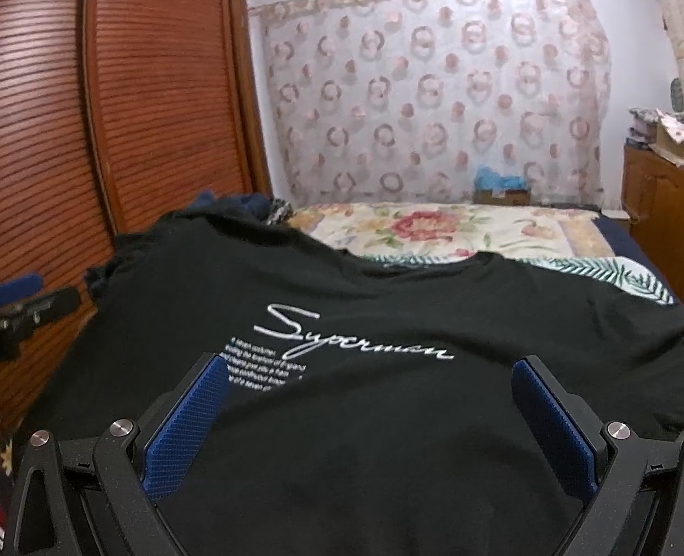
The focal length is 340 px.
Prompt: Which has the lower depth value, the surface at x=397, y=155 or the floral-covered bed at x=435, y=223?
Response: the floral-covered bed at x=435, y=223

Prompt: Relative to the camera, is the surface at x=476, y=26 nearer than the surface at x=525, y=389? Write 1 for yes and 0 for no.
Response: 0

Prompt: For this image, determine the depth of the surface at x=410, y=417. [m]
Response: 0.21 m

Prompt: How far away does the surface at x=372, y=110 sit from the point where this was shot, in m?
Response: 1.96 m

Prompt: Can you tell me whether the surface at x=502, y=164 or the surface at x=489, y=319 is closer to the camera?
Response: the surface at x=489, y=319

